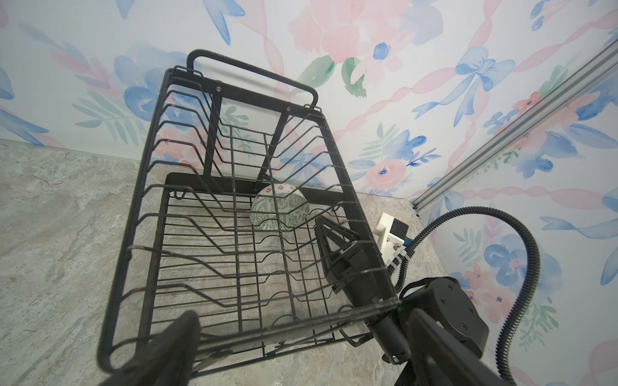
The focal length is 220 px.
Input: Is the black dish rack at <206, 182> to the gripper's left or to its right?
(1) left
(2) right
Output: (1)
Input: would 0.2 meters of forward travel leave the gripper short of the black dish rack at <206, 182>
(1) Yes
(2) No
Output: (1)
